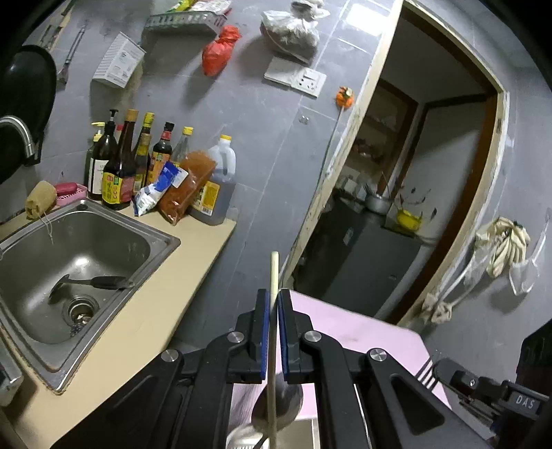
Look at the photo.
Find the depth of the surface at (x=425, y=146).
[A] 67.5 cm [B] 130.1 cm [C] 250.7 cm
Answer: [B]
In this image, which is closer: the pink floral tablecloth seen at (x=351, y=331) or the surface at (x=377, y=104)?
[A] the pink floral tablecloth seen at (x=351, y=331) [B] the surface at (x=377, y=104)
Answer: [A]
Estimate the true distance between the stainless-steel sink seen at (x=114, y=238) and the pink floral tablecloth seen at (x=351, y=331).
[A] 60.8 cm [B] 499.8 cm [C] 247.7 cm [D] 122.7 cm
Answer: [A]
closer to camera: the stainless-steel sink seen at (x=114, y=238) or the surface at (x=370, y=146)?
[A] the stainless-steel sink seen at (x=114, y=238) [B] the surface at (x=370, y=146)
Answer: [A]
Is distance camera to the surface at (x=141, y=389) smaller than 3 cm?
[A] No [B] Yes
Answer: [A]
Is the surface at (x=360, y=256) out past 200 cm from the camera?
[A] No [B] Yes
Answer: [A]
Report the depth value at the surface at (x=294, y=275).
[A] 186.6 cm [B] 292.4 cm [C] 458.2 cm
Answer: [A]
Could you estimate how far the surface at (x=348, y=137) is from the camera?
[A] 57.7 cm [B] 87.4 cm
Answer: [A]
